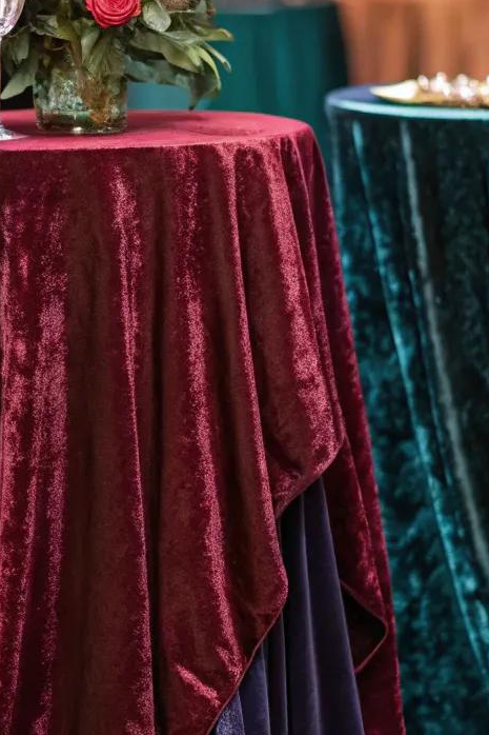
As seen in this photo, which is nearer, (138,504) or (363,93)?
(138,504)

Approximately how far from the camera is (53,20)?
3778mm

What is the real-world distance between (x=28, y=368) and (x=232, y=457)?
0.80 ft

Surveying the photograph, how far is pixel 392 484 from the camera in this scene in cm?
463

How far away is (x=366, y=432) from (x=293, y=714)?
0.34 m

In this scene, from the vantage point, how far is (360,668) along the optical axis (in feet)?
12.9

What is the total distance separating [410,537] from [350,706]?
0.78 metres

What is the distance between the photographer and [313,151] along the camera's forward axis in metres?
3.84

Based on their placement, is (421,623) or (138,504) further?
(421,623)

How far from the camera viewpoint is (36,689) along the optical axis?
3.61 m

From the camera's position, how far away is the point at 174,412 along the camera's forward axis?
355 centimetres

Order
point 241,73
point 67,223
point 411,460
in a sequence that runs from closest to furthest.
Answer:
point 67,223, point 411,460, point 241,73

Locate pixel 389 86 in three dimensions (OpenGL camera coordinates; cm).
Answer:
(20, 39, -491)

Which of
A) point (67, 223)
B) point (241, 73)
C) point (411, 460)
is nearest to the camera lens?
point (67, 223)

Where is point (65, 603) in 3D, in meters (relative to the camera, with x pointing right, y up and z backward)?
(-0.18, -0.24, -3.59)

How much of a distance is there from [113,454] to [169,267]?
193mm

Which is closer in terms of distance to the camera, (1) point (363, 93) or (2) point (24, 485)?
(2) point (24, 485)

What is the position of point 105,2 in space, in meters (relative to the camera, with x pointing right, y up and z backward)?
(-0.14, 0.38, -3.68)

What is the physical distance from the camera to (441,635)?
462 centimetres

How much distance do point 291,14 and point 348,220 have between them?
4.23 m

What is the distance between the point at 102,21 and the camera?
145 inches

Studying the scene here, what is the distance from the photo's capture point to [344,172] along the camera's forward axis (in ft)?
15.3

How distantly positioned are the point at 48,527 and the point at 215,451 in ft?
0.61
